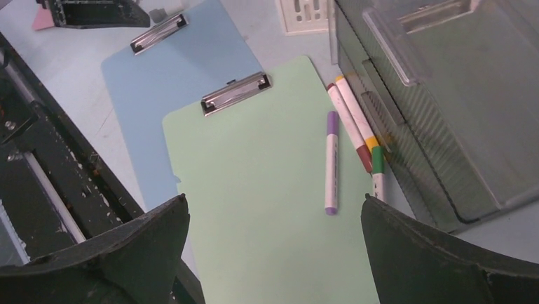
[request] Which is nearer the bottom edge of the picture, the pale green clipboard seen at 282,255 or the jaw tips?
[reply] The pale green clipboard seen at 282,255.
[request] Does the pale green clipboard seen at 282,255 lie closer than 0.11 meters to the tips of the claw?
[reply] No.
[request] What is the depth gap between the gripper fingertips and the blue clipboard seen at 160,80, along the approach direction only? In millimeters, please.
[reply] 304 millimeters.
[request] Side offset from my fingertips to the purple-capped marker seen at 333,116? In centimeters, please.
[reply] Right by 6.9 centimeters.
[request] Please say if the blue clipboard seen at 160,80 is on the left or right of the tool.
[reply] Left.
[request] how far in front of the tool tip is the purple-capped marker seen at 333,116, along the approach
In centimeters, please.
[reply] 19.5 centimeters.
